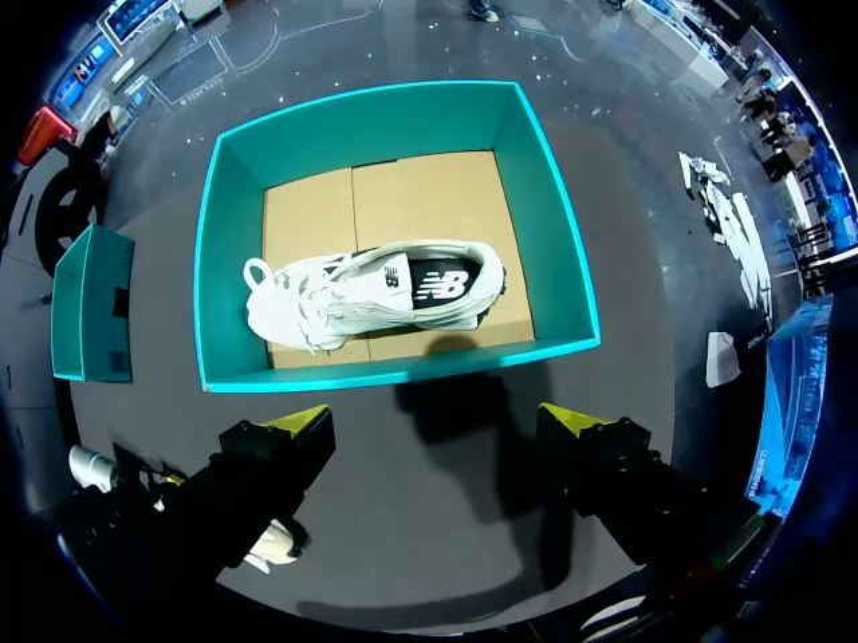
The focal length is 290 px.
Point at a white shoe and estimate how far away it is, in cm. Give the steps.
Position in the image: (376, 287)
Edges: (371, 250), (380, 331)
Span in the image = √((380 - 371)² + (331 - 250)²) = 81 px
Physical span ≈ 7.5 cm
Depth = focal length · physical span / span in the image = 290 · 7.5 / 81 = 26.9 cm
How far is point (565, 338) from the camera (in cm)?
26.0
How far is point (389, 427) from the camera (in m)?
0.333
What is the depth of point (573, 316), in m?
0.249
